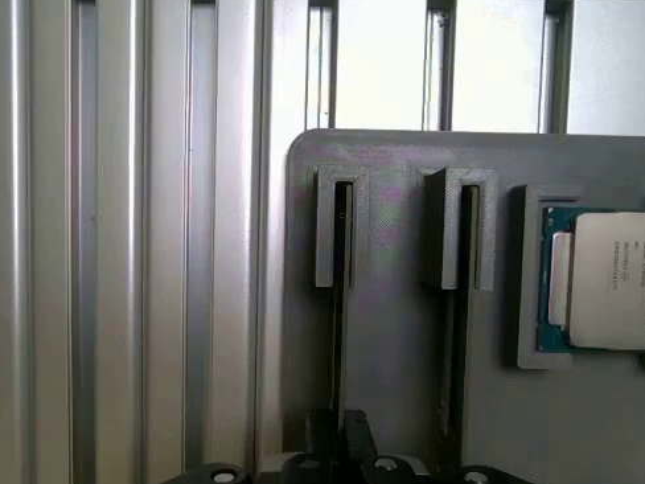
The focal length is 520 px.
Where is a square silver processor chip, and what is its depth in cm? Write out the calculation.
Pixel: (633, 257)
Endpoints: (626, 349), (636, 213)
Span in the image = sqrt((636 - 626)^2 + (349 - 213)^2) = 136 px
Physical span: about 4.2 cm
Distance = focal length * physical span / span in the image = 520 * 4.2 / 136 = 16.1 cm
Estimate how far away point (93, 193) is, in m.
0.182
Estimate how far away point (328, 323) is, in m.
0.177
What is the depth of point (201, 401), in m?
0.185
